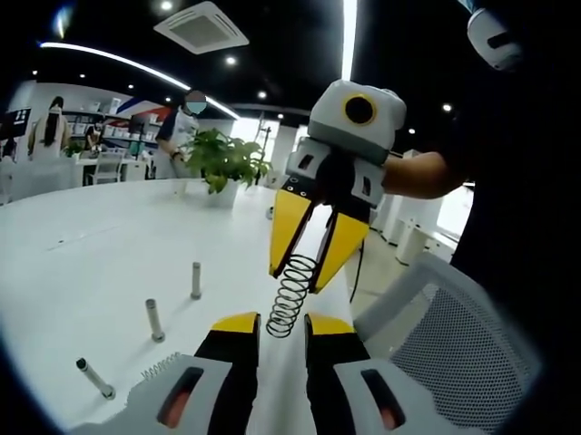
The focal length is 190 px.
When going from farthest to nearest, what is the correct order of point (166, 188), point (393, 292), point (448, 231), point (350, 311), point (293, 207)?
point (448, 231) > point (166, 188) > point (350, 311) > point (393, 292) > point (293, 207)

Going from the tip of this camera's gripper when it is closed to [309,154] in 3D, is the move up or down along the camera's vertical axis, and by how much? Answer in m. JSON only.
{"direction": "up", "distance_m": 0.114}

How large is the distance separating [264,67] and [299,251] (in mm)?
3786

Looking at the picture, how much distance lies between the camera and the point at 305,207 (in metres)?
0.10

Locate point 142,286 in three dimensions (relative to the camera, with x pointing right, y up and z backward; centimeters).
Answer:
(-21.8, -9.3, -21.9)

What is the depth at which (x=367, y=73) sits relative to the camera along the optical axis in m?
2.12

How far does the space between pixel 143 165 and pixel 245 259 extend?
2.98 metres

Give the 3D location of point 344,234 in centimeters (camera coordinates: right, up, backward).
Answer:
(3.0, -0.5, -9.6)

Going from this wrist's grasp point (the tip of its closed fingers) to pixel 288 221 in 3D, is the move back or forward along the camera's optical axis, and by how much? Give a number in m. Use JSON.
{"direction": "back", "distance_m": 0.019}

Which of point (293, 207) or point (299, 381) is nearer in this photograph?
point (293, 207)

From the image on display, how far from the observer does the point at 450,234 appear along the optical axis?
322.4 cm

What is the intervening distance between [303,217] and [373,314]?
26.0 centimetres

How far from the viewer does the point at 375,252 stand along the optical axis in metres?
3.62

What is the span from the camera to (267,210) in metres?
0.83

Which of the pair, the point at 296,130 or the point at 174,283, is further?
the point at 296,130

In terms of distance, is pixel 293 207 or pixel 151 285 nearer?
pixel 293 207

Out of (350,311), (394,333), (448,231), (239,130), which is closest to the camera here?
(394,333)

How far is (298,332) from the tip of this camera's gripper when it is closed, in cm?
14.8

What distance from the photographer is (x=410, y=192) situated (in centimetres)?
29.3

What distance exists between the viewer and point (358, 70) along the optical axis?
210.8cm

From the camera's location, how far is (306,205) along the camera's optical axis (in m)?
0.10

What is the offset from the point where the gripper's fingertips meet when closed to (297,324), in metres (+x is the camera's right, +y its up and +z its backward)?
(0.011, -0.084, -0.134)

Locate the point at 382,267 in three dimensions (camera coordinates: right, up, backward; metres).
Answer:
(1.607, -0.718, -2.902)

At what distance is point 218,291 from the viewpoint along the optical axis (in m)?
0.28

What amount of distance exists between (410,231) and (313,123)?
391.7 centimetres

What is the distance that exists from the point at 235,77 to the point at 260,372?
461.1 centimetres

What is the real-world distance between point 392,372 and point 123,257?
0.40 metres
